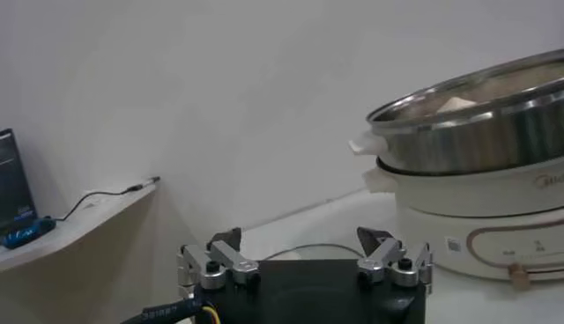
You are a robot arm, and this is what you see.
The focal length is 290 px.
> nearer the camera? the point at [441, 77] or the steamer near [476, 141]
The steamer near [476, 141]
